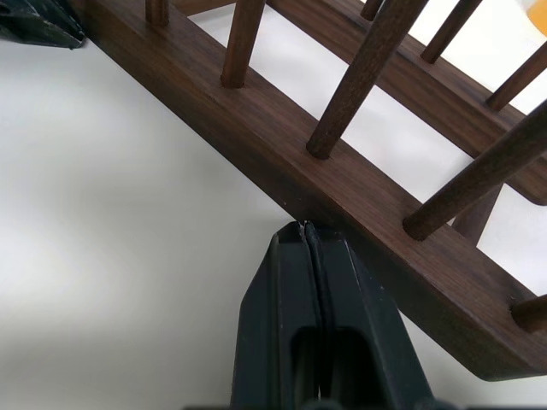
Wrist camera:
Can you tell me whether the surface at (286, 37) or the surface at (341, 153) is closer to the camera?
The surface at (341, 153).

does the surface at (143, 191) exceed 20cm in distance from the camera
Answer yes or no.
No.

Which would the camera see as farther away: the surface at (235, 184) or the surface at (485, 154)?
The surface at (235, 184).

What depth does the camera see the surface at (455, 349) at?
9.6cm.

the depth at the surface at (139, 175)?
10.5cm.

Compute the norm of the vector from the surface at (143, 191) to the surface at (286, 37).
12.3cm.

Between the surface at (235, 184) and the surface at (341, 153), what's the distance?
3.6cm.

